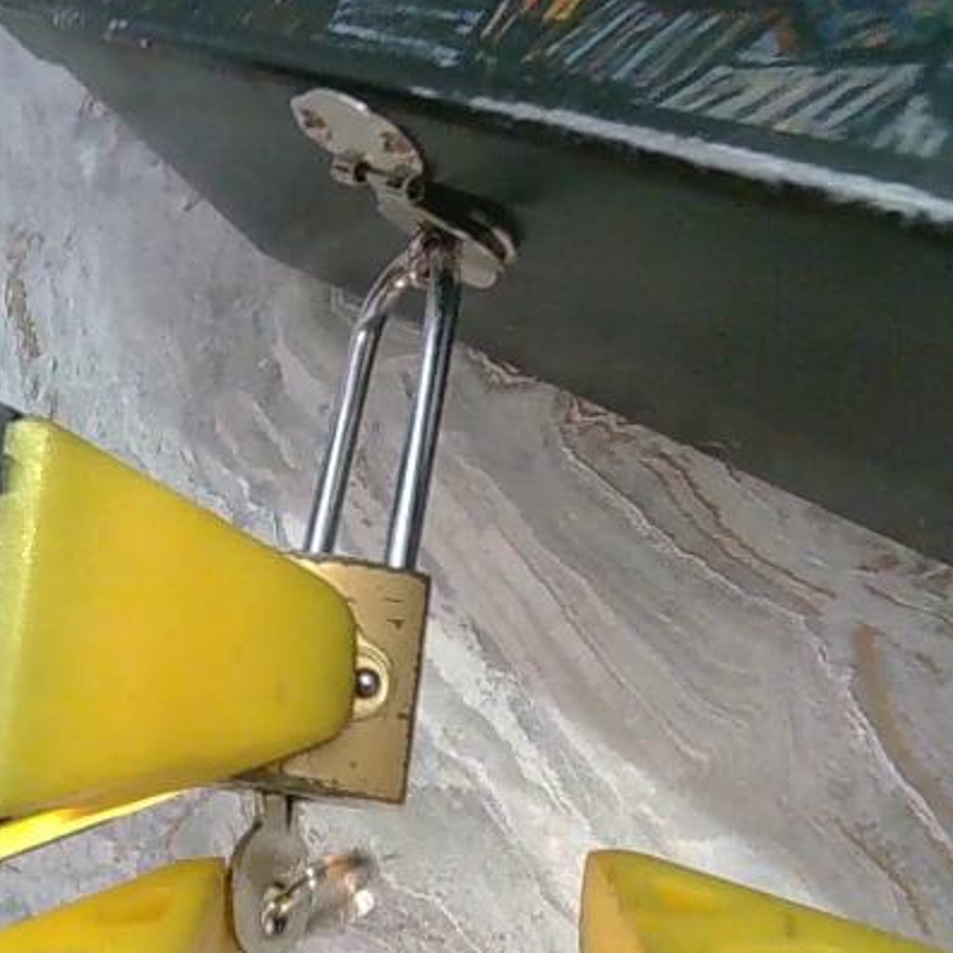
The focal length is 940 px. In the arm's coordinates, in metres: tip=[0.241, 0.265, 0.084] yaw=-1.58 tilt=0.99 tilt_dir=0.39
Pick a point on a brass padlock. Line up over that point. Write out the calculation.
Brass padlock: pixel (368, 682)
Spot straight below the gripper: (642, 929)
Offset right in the picture ≈ -0.002 m
Offset up in the picture ≈ 0.021 m
Picture right, in the arm's axes = (cos(yaw), sin(yaw)) = (cos(-1.58), sin(-1.58)) = (-0.009, -1.000)
Picture up, in the arm's axes = (-sin(yaw), cos(yaw)) = (1.000, -0.009)
Move = offset right × picture right + offset up × picture up = -0.002 × (-0.009, -1.000) + 0.021 × (1.000, -0.009) = (0.021, 0.002) m
Goal = tip + move = (0.241, 0.265) + (0.021, 0.002) = (0.262, 0.267) m
Distance to move = √(0.021² + 0.002²) = 0.021 m
Lined up before the move (within 0.02 m)? 0.021 ≥ 0.02, so no
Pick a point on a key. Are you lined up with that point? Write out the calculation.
Key: pixel (286, 889)
Spot straight below the gripper: (642, 929)
Offset right in the picture ≈ -0.013 m
Offset up in the picture ≈ 0.001 m
Picture right, in the arm's axes = (cos(yaw), sin(yaw)) = (cos(-1.58), sin(-1.58)) = (-0.009, -1.000)
Picture up, in the arm's axes = (-sin(yaw), cos(yaw)) = (1.000, -0.009)
Move = offset right × picture right + offset up × picture up = -0.013 × (-0.009, -1.000) + 0.001 × (1.000, -0.009) = (0.001, 0.013) m
Goal = tip + move = (0.241, 0.265) + (0.001, 0.013) = (0.242, 0.278) m
Distance to move = √(0.001² + 0.013²) = 0.013 m
Lined up (within 0.02 m)? 0.013 < 0.02, so yes
